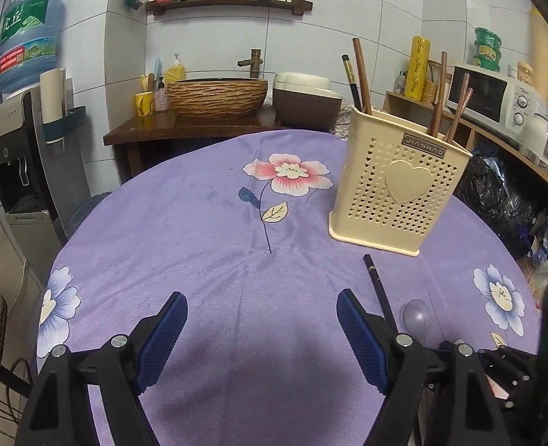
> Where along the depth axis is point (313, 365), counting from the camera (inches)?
6.2 in
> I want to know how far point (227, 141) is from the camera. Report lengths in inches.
19.2 in
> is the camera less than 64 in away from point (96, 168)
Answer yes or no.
yes
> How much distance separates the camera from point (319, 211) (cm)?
32.7 cm
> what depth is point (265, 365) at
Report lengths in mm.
156 mm
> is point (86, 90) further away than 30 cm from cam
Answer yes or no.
yes
